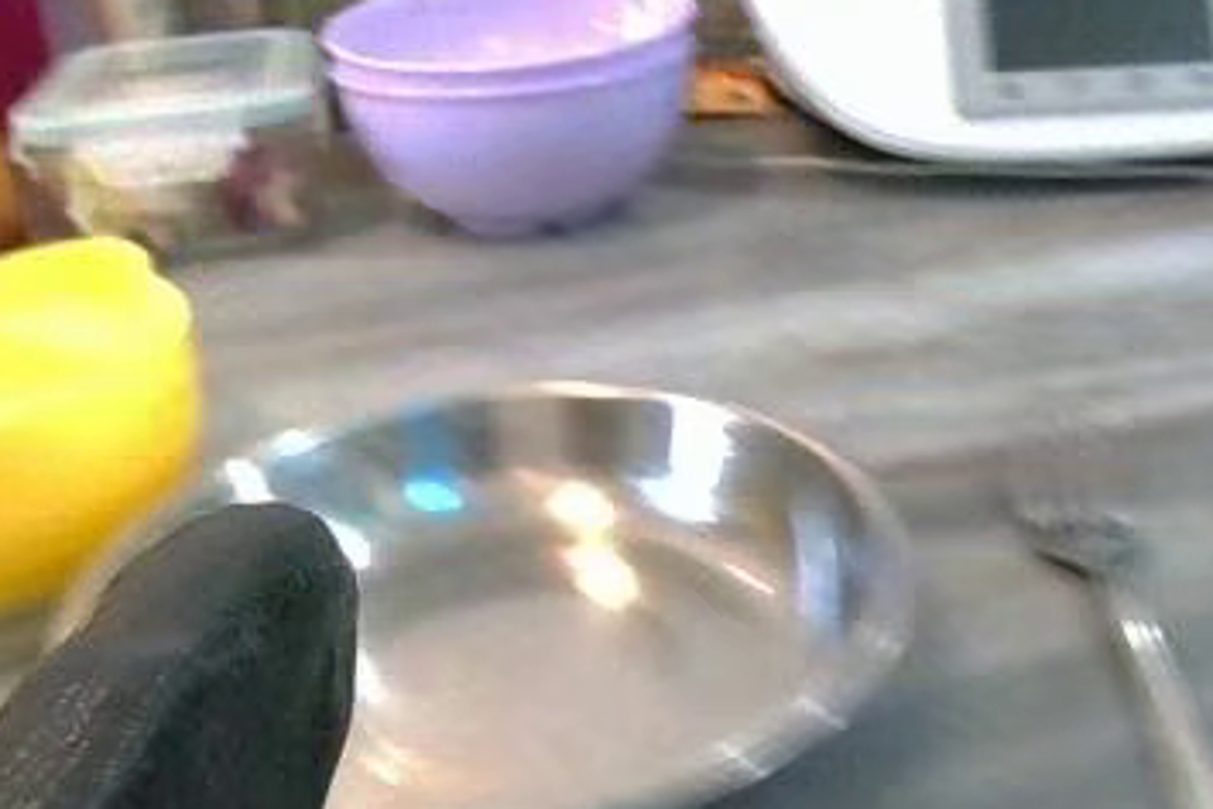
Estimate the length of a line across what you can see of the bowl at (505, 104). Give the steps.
Actual size ≈ 12.4 cm
Edges: (344, 104), (680, 104)
Apparent size = 680 - 344 = 336 px
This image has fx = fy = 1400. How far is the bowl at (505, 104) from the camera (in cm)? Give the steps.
Distance = focal length × actual size / apparent size = 1400 × 12.4 / 336 = 51.7 cm
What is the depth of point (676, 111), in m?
0.539
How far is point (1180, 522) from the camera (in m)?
0.336
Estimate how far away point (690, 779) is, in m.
0.227
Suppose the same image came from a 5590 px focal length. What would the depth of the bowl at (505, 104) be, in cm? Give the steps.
Distance = focal length × actual size / apparent size = 5590 × 12.4 / 336 = 206.3 cm
